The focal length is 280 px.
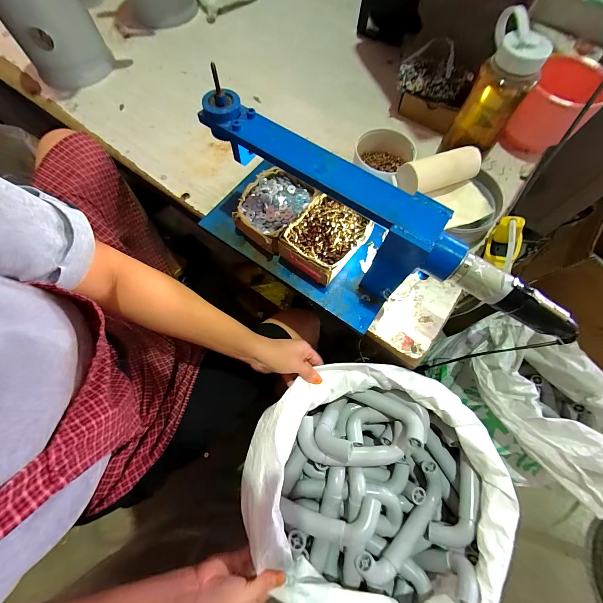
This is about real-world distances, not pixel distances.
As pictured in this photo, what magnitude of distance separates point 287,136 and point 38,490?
0.421 meters

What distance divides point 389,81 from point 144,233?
745 millimetres

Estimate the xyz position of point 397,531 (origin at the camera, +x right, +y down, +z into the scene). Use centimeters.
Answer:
(15.2, 36.4, 44.2)

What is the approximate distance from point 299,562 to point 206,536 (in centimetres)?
18.9

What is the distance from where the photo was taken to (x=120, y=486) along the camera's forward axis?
0.380 meters

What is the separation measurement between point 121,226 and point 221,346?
385 mm

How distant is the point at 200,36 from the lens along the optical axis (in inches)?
29.14

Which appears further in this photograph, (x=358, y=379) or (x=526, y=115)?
(x=526, y=115)

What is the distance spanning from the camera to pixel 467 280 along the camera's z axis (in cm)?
33.1

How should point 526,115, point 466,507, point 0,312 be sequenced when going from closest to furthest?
point 0,312 < point 466,507 < point 526,115

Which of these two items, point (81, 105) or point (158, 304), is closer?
point (158, 304)

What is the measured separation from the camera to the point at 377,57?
0.737 metres

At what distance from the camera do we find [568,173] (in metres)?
1.037

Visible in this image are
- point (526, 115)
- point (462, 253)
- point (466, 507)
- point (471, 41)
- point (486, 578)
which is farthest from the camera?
point (471, 41)

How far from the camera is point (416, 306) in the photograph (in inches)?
18.51

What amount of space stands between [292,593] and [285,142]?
59.1 cm

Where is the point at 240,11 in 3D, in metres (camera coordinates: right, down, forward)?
(-0.170, -0.815, 0.784)

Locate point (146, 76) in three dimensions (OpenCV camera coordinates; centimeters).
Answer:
(-37.5, -54.4, 67.5)

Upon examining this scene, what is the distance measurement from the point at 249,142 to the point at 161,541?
651mm

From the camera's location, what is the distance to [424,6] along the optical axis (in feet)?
1.862

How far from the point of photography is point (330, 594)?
0.374m

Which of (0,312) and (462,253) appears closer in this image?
(0,312)

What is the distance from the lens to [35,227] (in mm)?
250
